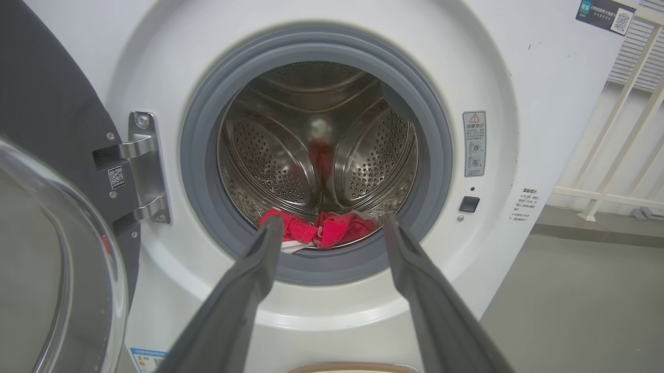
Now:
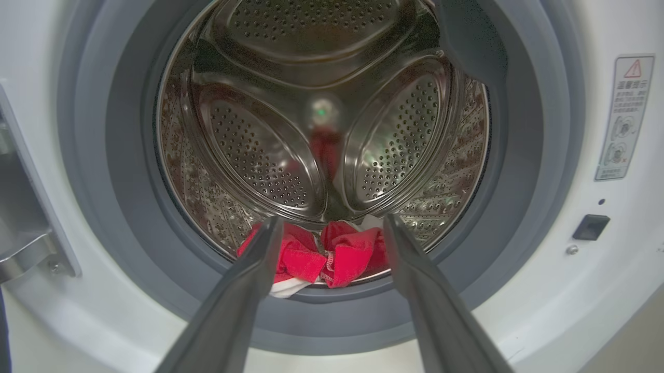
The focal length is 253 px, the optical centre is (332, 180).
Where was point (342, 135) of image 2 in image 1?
[333, 146]
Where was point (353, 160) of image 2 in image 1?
[341, 166]
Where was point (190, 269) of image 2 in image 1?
[233, 226]
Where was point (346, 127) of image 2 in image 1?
[336, 141]
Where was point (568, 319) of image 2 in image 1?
[465, 264]
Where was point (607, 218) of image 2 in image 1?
[478, 199]
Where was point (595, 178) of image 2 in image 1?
[465, 175]
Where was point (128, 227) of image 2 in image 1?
[207, 195]
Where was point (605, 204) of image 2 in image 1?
[475, 190]
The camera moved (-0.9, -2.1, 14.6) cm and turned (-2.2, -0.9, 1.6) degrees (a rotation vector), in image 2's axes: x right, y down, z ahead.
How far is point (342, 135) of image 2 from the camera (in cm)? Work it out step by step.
Same point in image 1: (333, 146)
Lens distortion: small
Without the rotation = (333, 146) rotated by (2.2, 0.9, -1.6) degrees = (336, 136)
Disparity in x = 336 − 342 = -6 px, too small to triangulate
Depth by eye ≈ 49.4 cm
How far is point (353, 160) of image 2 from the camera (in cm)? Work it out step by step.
Same point in image 1: (341, 166)
Lens distortion: small
Without the rotation = (341, 166) rotated by (2.2, 0.9, -1.6) degrees = (344, 156)
Disparity in x = 344 − 353 = -9 px, too small to triangulate
Depth by eye ≈ 50.3 cm
